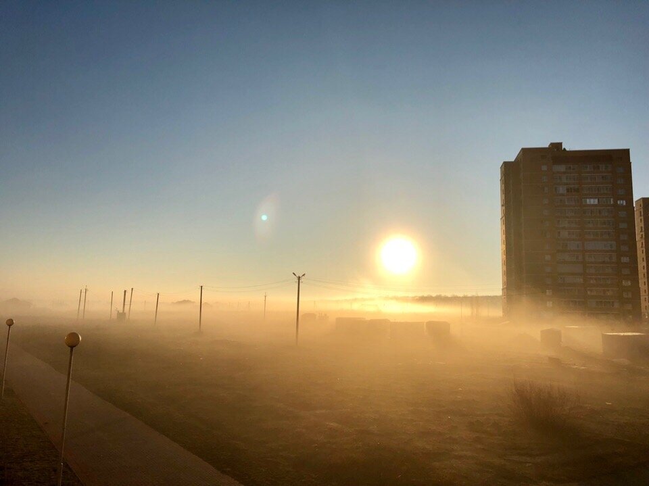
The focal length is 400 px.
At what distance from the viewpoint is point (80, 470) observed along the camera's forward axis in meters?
10.9

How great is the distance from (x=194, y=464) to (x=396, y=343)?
43857mm

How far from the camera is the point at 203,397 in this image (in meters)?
20.8

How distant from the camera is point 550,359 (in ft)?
121

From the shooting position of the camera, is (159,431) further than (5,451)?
Yes

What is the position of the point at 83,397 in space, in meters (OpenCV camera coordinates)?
(-11.63, 7.44, 19.42)

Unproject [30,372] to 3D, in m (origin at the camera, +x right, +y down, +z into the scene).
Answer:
(-18.69, 8.24, 25.56)

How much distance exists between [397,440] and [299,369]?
16.7 m

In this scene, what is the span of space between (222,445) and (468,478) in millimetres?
7843

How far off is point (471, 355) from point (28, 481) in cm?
3998

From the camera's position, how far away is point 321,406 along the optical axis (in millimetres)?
19672

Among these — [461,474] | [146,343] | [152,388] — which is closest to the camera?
[461,474]

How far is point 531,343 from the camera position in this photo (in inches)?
2159

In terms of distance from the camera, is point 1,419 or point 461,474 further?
point 1,419

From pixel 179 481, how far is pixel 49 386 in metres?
15.7

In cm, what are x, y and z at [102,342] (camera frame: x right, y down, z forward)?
(-2600, 1163, 4712)

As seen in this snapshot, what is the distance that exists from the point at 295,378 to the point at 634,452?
18.2 m

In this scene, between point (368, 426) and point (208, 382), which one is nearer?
point (368, 426)

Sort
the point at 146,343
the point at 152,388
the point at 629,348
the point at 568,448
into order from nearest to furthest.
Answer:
the point at 568,448 → the point at 152,388 → the point at 629,348 → the point at 146,343

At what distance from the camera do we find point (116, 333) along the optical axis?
210 ft

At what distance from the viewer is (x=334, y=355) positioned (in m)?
40.5

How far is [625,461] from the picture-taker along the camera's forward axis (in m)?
13.1

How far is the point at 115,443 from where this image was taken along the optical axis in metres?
13.0
